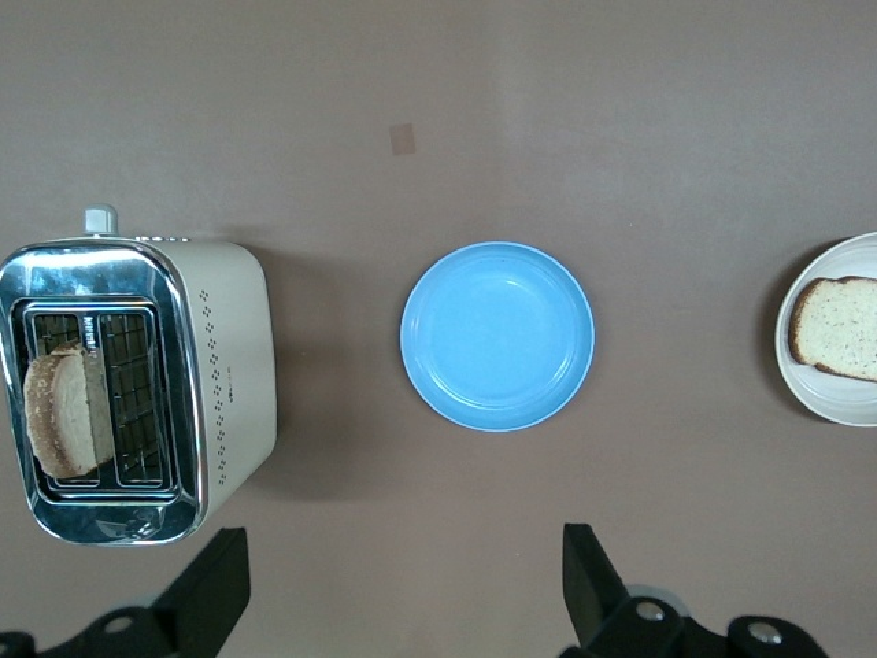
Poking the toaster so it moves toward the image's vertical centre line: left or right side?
left
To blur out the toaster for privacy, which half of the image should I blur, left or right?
left
